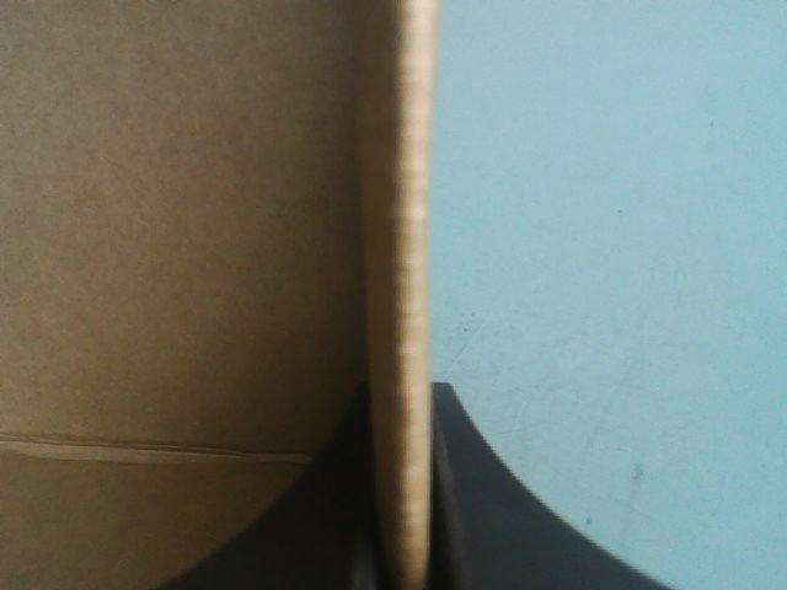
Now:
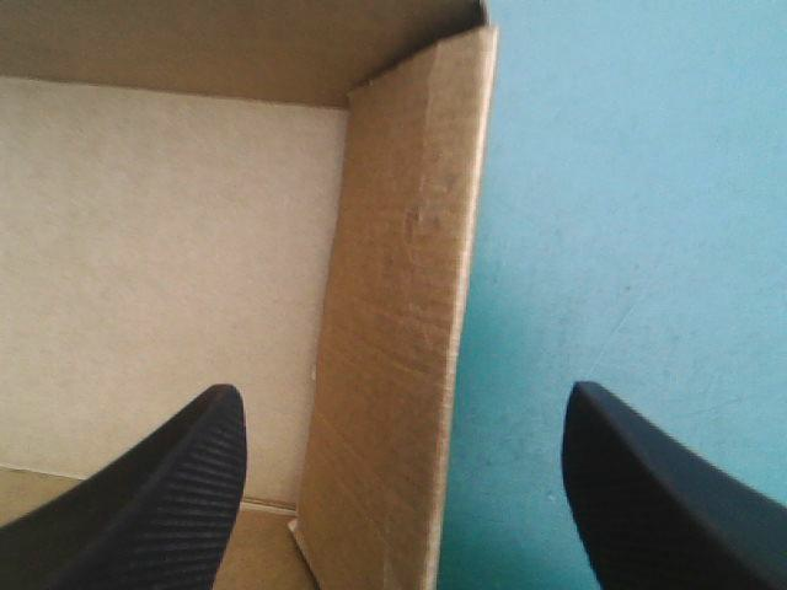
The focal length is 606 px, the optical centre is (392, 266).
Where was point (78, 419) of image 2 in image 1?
out of view
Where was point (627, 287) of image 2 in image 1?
[465, 329]
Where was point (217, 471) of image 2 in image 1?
on the gripper
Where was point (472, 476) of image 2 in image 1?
hidden
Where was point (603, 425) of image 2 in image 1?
on the gripper
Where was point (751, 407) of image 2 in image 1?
[546, 430]
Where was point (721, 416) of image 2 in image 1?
[525, 435]
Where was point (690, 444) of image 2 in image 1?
[502, 456]
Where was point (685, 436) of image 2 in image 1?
[498, 450]
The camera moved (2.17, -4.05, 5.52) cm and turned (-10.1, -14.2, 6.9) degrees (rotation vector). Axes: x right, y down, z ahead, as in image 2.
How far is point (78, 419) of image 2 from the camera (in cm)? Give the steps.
Match in image 1: out of view, so can't triangulate
Depth ≈ 26.6 cm
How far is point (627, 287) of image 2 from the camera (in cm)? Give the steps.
Match in image 1: (465, 329)
Lens distortion: small
Corrected for the turn = (465, 329) rotated by (10.1, 14.2, -6.9) degrees = (626, 203)
Parallax in y = 203 - 287 = -84 px
Pixels from centre = 203 - 266 = -63 px
Depth = (focal length × move down - pixels from centre × move ahead) / parallax = (606 × (-4.05) - (-63) × 5.52) / (-84) = (-2454.3 - (-347.76)) / (-84) = -2106.54 / (-84) = 25.1 cm
